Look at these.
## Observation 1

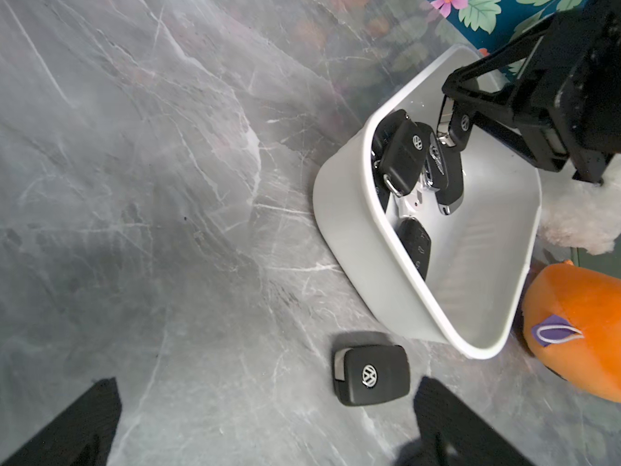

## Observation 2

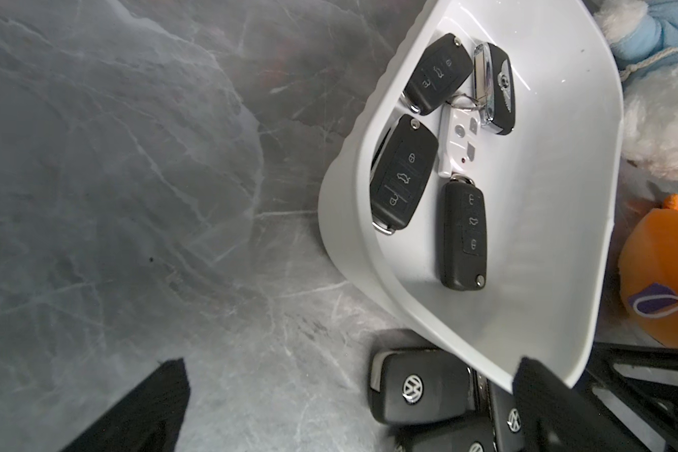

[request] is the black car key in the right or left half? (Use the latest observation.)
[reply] right
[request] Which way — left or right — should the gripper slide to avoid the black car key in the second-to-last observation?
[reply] left
